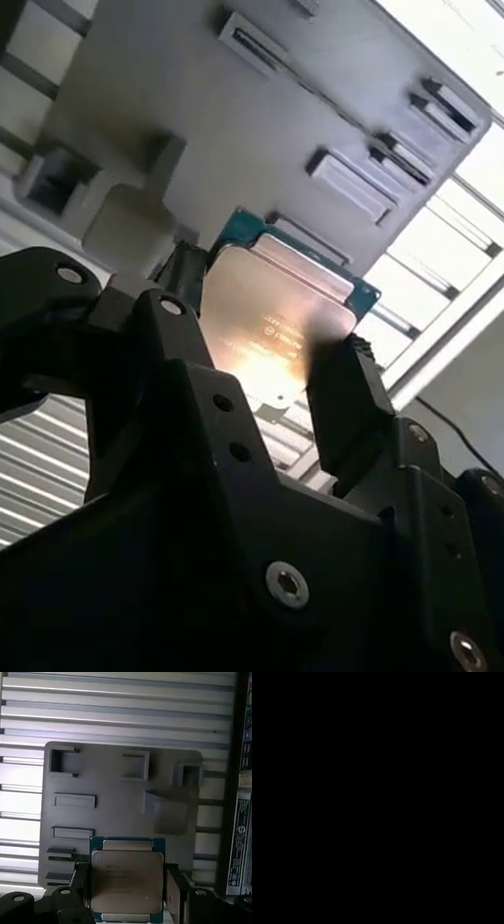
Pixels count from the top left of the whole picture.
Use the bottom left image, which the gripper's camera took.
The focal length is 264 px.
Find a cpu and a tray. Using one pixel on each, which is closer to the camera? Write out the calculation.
Cpu: pixel (126, 879), depth ~ 15.6 cm
Tray: pixel (112, 773), depth ~ 36.2 cm
Comparison: 15.6 < 36.2
Closer to the camera: cpu
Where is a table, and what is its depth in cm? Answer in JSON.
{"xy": [112, 690], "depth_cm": 36.3}
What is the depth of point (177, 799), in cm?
36.4
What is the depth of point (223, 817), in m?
0.367
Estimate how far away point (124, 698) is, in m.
0.363
